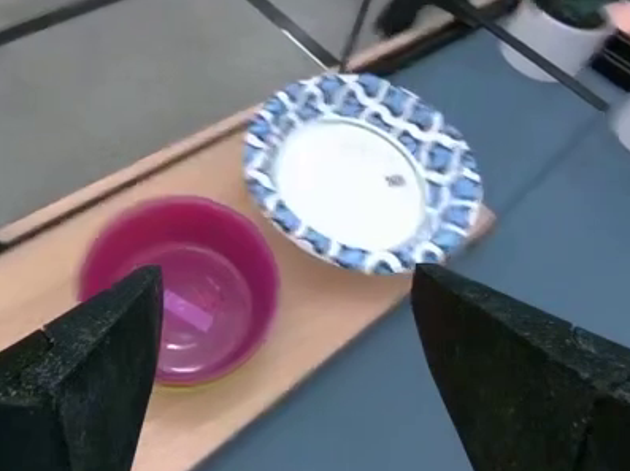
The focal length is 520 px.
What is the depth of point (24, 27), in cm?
167.7
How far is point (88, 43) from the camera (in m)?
1.67
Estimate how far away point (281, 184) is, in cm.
40.8
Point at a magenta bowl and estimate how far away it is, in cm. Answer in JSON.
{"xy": [183, 233], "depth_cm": 34.3}
